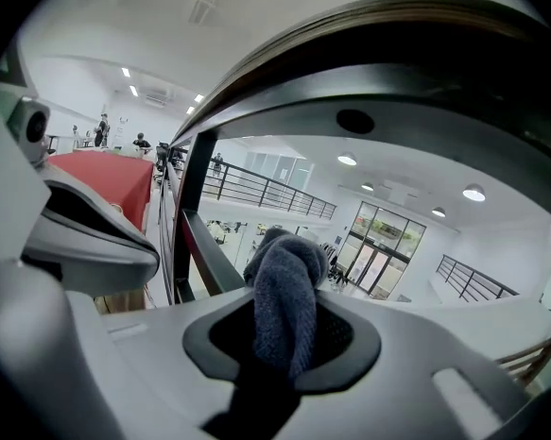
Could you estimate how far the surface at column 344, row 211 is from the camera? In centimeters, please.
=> Looks like 730.1 centimeters.
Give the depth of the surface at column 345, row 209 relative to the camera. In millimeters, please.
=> Maybe 7268 millimeters.
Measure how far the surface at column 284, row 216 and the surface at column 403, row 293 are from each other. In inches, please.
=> It's about 264.9 inches.
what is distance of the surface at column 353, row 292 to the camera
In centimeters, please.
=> Depth: 619.9 centimeters.
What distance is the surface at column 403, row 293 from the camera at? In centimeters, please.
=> 485.2 centimeters, roughly.
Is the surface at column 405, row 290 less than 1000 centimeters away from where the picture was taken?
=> yes
